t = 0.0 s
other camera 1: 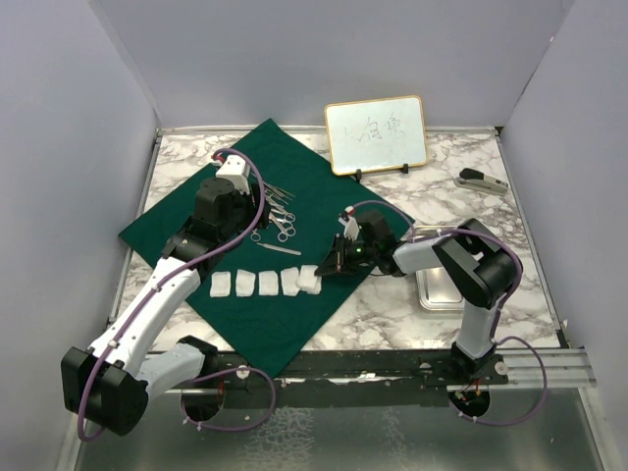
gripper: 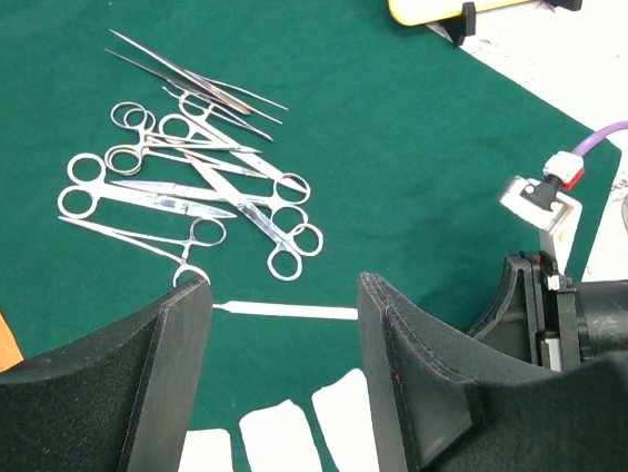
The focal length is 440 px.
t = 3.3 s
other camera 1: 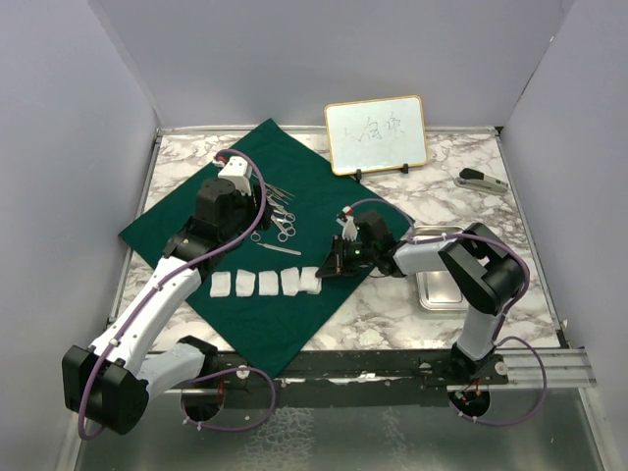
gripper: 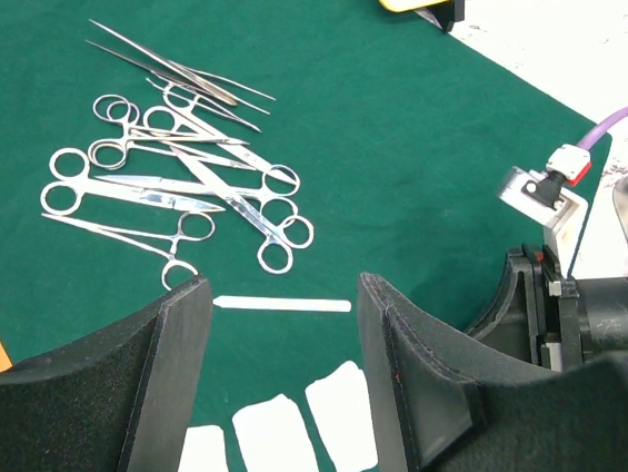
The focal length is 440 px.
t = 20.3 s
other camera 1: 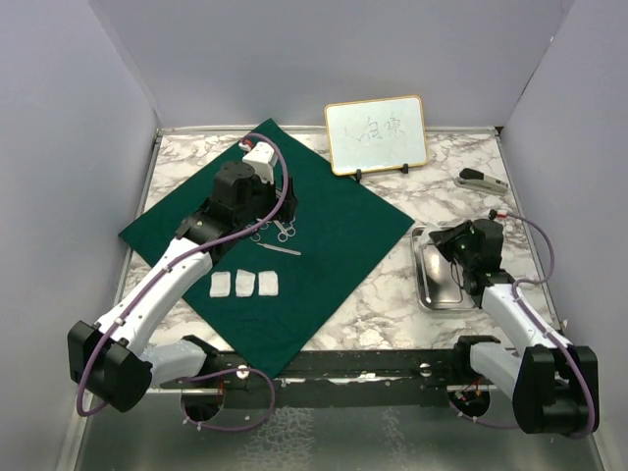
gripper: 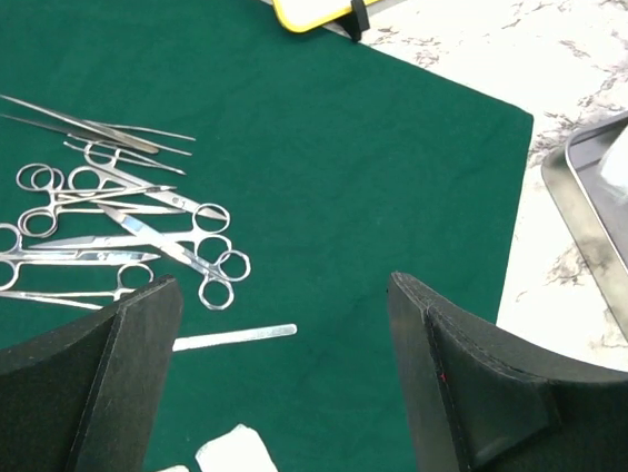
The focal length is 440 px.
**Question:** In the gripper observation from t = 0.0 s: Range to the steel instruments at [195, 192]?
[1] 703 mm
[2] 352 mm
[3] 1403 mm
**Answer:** 2

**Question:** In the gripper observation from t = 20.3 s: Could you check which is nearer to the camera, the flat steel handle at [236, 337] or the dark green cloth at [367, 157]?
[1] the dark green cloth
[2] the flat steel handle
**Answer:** 2

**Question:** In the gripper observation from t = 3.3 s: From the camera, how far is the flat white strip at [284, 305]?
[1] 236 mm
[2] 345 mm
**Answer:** 2

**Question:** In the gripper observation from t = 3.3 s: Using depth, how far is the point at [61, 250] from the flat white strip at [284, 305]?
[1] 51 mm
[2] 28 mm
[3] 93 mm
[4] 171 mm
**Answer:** 4

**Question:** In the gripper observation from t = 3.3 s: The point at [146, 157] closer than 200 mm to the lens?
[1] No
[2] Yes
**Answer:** 1

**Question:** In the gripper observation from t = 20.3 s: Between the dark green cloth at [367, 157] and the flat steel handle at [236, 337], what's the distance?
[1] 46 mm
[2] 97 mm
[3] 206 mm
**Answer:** 3

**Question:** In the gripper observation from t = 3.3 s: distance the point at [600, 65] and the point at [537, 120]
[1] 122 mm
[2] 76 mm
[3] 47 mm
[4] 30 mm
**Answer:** 1

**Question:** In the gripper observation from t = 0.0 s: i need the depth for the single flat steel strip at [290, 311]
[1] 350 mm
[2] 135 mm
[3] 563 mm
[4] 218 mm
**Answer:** 1

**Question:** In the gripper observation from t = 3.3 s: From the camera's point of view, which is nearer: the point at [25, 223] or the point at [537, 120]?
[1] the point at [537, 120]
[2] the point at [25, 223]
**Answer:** 2

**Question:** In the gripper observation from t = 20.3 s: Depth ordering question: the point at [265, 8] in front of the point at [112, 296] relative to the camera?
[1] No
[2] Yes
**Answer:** 1

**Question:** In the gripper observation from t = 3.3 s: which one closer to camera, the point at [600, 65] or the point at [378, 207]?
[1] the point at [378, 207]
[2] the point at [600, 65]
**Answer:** 1

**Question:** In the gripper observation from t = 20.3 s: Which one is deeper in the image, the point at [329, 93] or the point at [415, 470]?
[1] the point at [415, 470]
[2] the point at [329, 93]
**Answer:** 2

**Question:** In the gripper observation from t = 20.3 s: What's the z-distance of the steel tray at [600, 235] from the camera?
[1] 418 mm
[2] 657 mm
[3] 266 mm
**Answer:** 1

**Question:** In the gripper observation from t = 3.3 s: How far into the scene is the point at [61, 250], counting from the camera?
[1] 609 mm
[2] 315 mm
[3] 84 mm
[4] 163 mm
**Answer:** 2

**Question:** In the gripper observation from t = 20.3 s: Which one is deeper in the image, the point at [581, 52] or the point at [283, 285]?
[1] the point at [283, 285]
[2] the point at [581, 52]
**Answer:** 2

